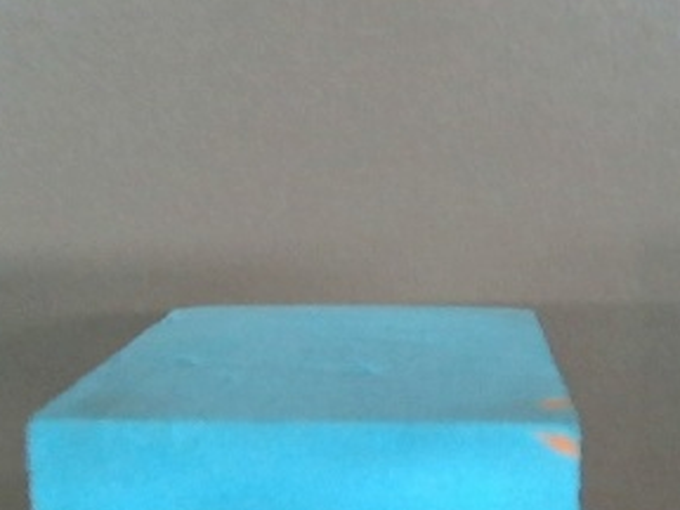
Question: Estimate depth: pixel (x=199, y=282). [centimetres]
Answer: around 21.1 cm

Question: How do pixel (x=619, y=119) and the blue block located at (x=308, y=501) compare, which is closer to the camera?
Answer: the blue block located at (x=308, y=501)

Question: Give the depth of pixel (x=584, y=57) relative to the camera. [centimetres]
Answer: around 19.9 cm

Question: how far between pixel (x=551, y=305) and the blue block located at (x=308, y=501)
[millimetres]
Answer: around 125 mm

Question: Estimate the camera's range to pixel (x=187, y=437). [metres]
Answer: around 0.095 m

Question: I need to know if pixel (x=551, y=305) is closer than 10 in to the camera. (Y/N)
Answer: Y

